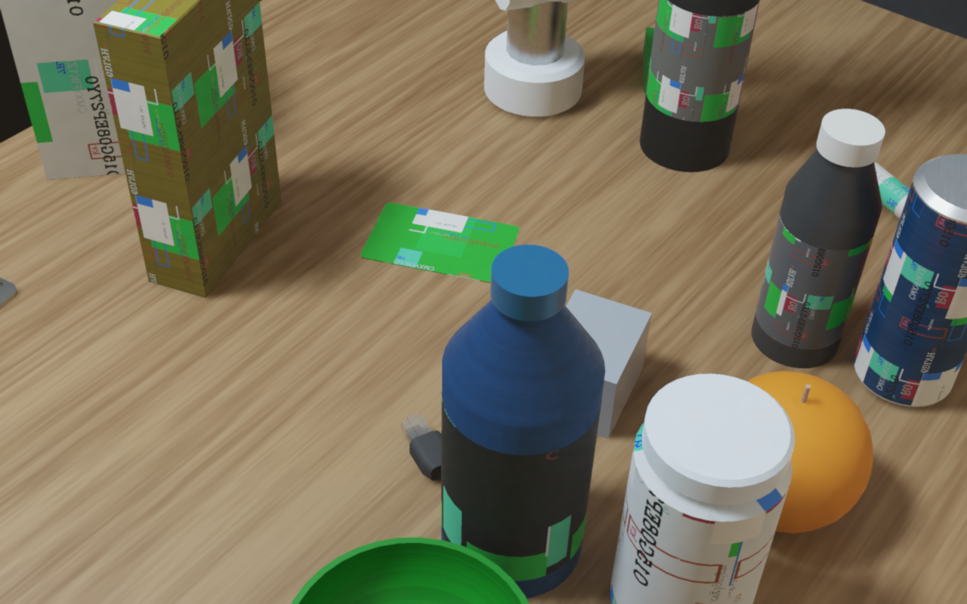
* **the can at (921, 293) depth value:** 616 mm.
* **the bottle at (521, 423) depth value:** 494 mm.
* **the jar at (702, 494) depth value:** 477 mm.
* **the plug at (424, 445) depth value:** 625 mm.
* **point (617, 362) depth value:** 631 mm.
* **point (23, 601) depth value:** 571 mm.
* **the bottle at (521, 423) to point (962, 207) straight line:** 243 mm.
